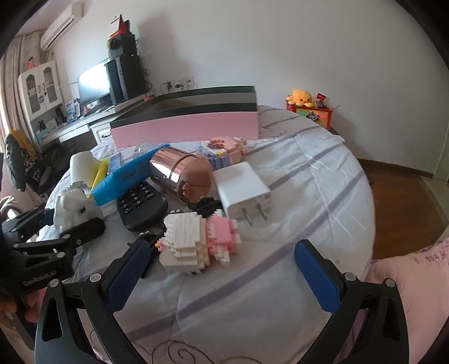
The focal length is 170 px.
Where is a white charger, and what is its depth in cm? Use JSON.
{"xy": [245, 197], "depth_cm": 13.2}
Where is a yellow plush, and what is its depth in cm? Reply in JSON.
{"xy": [301, 97], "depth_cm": 96.2}
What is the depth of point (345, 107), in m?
1.06
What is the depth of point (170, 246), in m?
0.10
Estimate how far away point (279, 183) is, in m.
0.17
